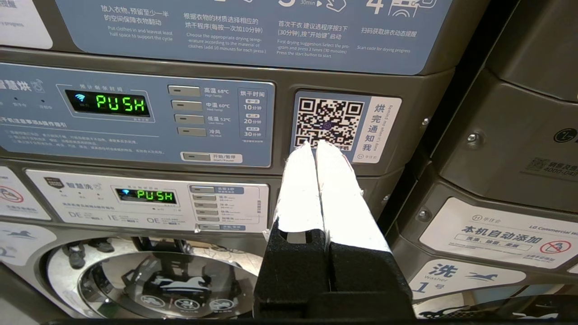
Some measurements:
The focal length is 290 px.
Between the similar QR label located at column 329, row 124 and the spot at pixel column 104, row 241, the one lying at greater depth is the spot at pixel column 104, row 241.
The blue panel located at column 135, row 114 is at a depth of 27.3 centimetres.
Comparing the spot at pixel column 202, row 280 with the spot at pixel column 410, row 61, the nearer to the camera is the spot at pixel column 410, row 61.
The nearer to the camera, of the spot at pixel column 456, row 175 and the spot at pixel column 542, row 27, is the spot at pixel column 542, row 27.
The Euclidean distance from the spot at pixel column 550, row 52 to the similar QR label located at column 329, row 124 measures 18.6 centimetres.
